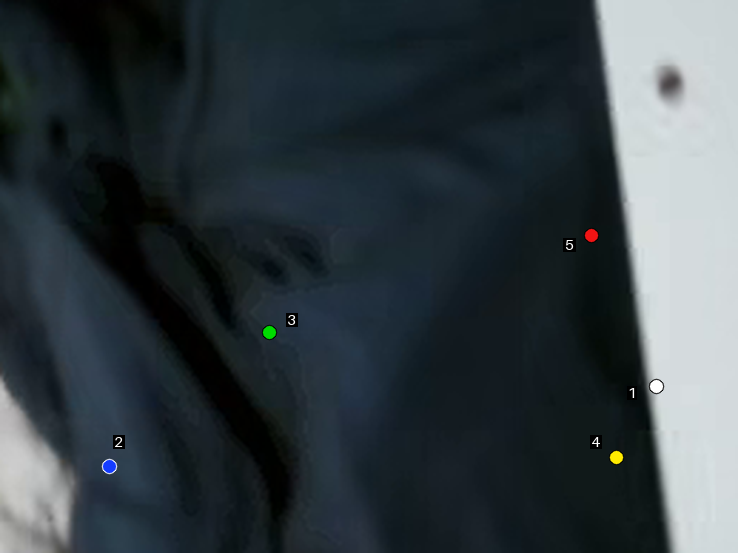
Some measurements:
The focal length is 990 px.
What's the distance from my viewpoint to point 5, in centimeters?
Point 5 appears at a camera distance of 37.4 cm.
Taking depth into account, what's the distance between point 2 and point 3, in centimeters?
Measured point to point, point 2 and point 3 are 16.7 cm apart.
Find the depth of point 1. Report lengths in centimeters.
Looking through the camera, point 1 is about 29.4 cm away.
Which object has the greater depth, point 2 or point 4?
Of point 2 and point 4, the more remote from the camera is point 2.
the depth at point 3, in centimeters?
The camera sees point 3 at a depth of 45.2 cm.
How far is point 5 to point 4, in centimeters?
The Euclidean distance from point 5 to point 4 measures 9.6 cm.
